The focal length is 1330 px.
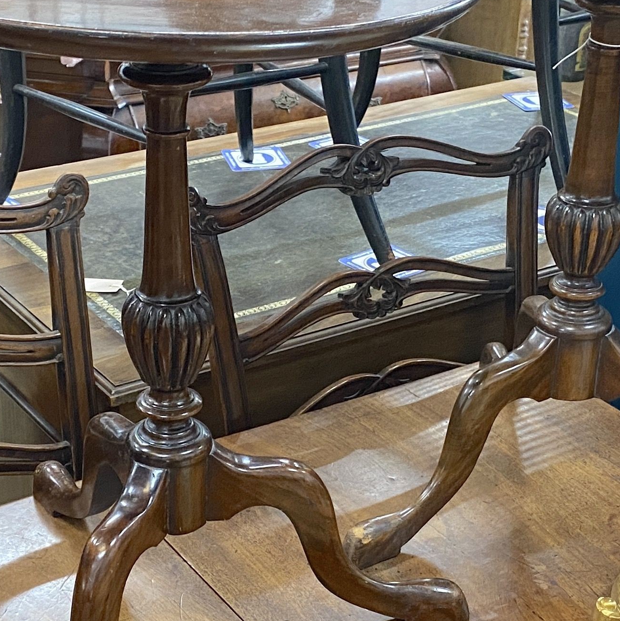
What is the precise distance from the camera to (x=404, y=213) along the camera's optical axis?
2488mm

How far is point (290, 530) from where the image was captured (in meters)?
1.57

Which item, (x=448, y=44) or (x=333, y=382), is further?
(x=448, y=44)

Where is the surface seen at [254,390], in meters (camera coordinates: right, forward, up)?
(-0.08, 2.02, -0.12)

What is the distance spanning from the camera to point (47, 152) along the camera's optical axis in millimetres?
3405

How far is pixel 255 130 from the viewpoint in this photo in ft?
9.86

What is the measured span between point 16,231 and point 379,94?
2482 mm

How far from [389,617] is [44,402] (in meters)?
0.76

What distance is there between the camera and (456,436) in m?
1.52

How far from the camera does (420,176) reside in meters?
2.68

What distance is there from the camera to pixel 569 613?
4.71ft

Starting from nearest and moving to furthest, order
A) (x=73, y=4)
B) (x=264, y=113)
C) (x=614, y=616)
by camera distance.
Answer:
(x=73, y=4)
(x=614, y=616)
(x=264, y=113)

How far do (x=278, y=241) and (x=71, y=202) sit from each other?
91 cm

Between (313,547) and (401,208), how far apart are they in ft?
4.09

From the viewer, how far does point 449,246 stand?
7.69 feet

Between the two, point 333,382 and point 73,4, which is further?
point 333,382

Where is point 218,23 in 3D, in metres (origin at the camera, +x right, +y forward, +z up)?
(-0.06, 0.95, 0.20)

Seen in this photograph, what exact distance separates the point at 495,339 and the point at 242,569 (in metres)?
0.94

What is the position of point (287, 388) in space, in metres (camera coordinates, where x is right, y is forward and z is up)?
(-0.03, 2.06, -0.12)

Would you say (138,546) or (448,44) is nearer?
(138,546)

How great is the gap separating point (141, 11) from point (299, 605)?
719 mm

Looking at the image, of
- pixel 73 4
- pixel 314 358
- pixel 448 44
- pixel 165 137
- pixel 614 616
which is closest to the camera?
pixel 73 4

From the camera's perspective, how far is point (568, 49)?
422 centimetres
